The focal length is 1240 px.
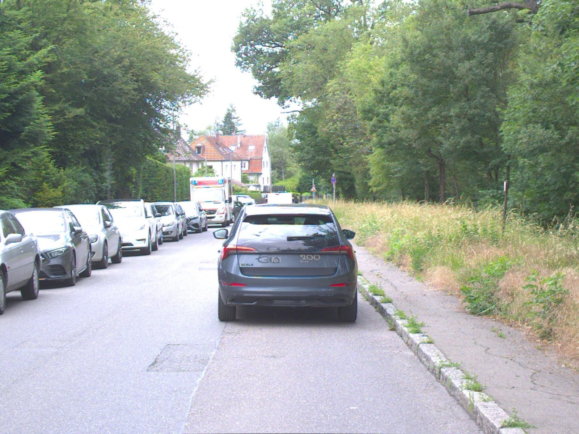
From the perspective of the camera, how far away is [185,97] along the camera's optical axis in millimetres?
49379

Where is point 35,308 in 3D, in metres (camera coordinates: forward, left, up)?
(17.79, 3.64, -1.30)

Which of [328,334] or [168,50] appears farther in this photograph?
[168,50]

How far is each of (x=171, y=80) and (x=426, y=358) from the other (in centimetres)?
3590

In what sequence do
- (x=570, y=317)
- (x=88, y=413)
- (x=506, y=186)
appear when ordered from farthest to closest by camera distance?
(x=506, y=186), (x=570, y=317), (x=88, y=413)

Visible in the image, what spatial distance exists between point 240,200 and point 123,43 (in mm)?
24216

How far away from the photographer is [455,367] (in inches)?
416

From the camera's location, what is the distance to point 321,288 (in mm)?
14164

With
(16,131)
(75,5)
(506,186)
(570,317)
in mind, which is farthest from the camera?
(75,5)

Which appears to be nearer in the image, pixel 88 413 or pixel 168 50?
pixel 88 413

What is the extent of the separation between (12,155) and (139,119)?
19.7 meters

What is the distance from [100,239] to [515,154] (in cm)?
1825

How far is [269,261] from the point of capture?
46.6 feet

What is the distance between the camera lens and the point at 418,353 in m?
12.7

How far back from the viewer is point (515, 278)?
15.1 m

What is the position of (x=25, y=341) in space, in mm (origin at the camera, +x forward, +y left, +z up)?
(13359, 2844, -1334)

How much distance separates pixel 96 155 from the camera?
48656 millimetres

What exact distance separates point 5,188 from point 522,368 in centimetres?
2469

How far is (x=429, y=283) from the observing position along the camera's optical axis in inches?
840

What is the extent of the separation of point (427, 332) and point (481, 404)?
4461mm

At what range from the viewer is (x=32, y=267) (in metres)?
17.9

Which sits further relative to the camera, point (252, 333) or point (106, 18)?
point (106, 18)

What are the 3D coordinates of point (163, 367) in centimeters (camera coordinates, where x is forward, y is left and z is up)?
(1146, 117, -139)
